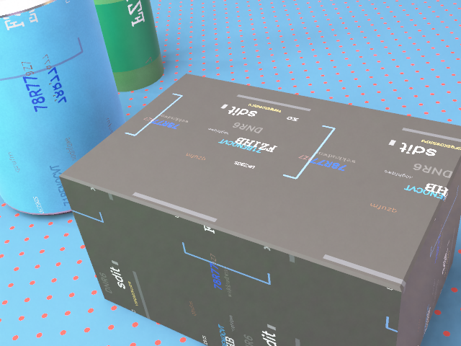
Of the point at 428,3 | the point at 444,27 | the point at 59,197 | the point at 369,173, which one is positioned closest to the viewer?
the point at 369,173

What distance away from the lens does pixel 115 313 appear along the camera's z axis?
235 mm

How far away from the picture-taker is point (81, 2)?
247 millimetres

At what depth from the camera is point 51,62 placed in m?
0.242

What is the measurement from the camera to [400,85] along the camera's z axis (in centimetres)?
35.3

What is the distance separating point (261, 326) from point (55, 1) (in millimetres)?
153

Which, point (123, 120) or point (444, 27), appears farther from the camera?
point (444, 27)

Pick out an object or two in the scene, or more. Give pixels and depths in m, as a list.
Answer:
- box [271,217]: 0.170 m

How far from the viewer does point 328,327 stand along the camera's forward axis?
0.169 metres

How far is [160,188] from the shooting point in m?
0.188

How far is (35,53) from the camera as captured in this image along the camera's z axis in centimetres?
23.7

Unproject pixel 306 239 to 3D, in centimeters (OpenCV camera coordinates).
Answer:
(2.2, 1.9, 16.1)

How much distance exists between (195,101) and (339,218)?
0.089m

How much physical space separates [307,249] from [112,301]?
112mm

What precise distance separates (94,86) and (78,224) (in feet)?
0.254

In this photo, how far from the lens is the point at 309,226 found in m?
0.165

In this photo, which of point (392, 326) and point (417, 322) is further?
point (417, 322)

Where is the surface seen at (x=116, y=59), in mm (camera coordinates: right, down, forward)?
(-75, -74, 373)
